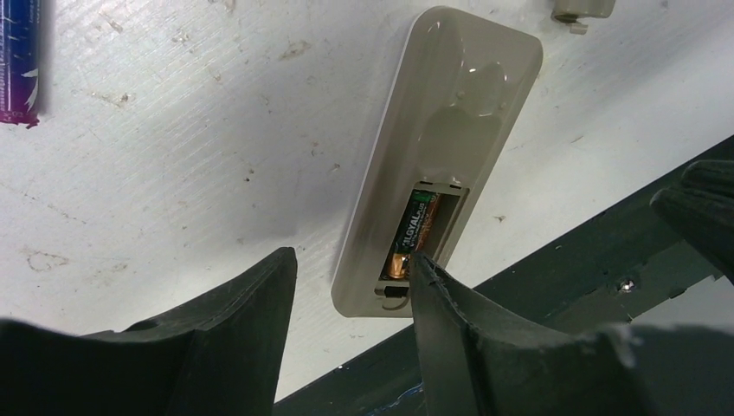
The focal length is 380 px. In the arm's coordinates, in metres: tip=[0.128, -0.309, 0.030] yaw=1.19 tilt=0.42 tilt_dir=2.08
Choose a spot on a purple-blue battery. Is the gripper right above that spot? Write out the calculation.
Purple-blue battery: pixel (19, 104)
Spot straight below the gripper: (350, 249)
Error right in the image: about -0.092 m
Error up in the image: about 0.064 m
Image right, in the arm's axes = (cos(yaw), sin(yaw)) = (cos(1.19), sin(1.19)) = (0.372, 0.928)
Image up, in the arm's axes = (-sin(yaw), cos(yaw)) = (-0.928, 0.372)
Move = error right * image right + error up * image up = -0.092 * (0.372, 0.928) + 0.064 * (-0.928, 0.372) = (-0.094, -0.062) m
Target = tip + move = (0.128, -0.309) + (-0.094, -0.062) = (0.034, -0.371) m
Distance to move = sqrt((-0.094)^2 + (-0.062)^2) = 0.113 m
Lined up (within 0.02 m)? 0.113 >= 0.02, so no
